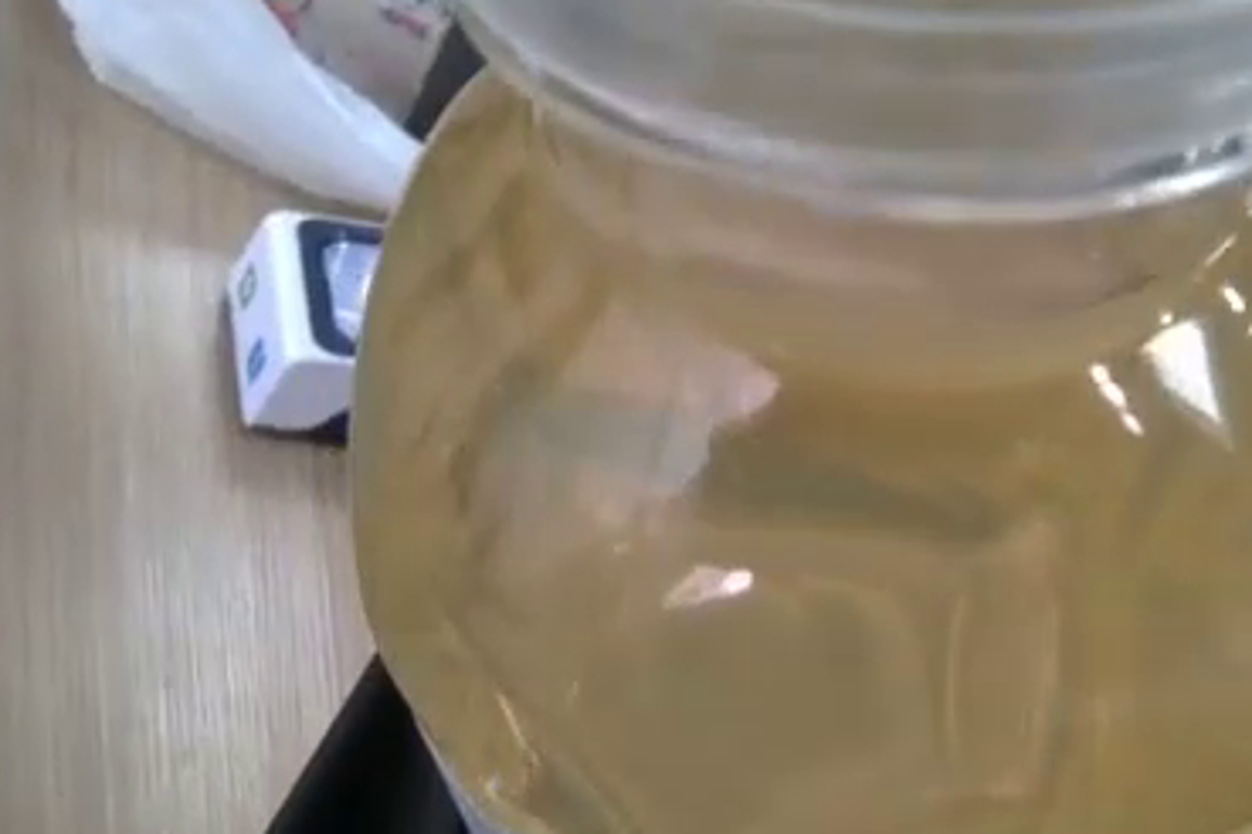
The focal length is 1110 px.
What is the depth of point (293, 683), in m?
0.46
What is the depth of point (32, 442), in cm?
44.2
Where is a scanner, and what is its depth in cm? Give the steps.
Position in the image: (307, 316)
Endpoints: (276, 432), (312, 215)
Size in the image = √((312 − 276)² + (432 − 215)²) = 220 px
Physical size ≈ 10.6 cm
Distance = focal length × physical size ÷ size in the image = 1110 × 10.6 ÷ 220 = 53.5 cm
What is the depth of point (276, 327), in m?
0.49
